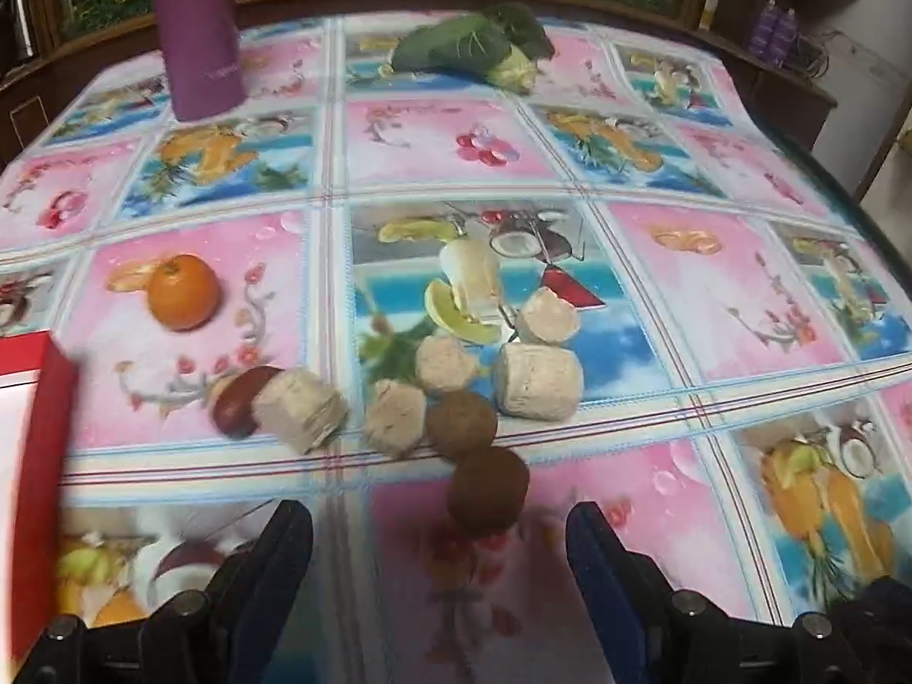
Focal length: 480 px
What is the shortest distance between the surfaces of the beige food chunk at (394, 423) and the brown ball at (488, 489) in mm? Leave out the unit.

16

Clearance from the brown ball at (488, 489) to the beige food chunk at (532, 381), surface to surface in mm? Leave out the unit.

20

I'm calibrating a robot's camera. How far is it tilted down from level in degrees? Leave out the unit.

50

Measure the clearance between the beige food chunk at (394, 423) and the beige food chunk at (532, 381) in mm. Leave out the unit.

24

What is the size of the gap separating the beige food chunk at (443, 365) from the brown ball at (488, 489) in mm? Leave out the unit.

29

